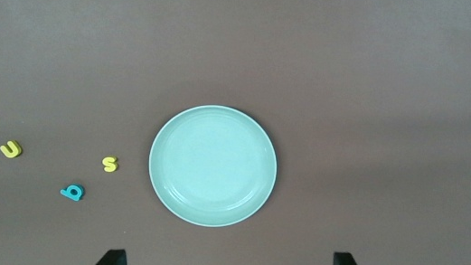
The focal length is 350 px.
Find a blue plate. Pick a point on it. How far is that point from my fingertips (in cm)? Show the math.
Where the fingertips would meet: at (233, 260), depth ≈ 16.4 cm
Blue plate: at (212, 157), depth ≈ 56.0 cm
Ahead = object depth − fingertip depth = 56.0 − 16.4 = 39.6 cm
Right of the fingertips ≈ -5.8 cm
Down from the fingertips ≈ -1.9 cm
Distance = √(ahead² + right² + down²) = √(39.6² + (-5.8)² + (-1.9)²) = 40.1 cm
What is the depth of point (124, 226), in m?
0.586
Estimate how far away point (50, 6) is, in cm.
50.8
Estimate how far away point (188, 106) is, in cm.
54.5
